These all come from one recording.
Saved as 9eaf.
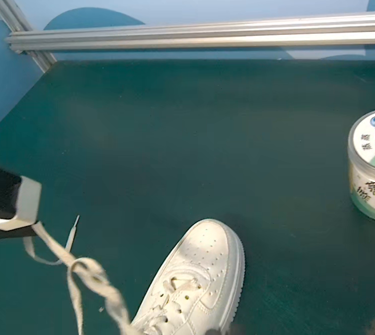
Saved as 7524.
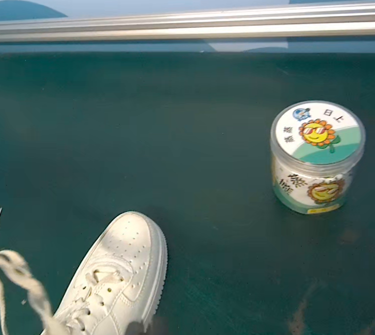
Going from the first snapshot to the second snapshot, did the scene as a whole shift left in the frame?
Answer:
yes
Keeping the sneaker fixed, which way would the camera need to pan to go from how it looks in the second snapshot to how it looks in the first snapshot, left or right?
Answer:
left
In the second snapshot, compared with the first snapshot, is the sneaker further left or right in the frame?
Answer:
left
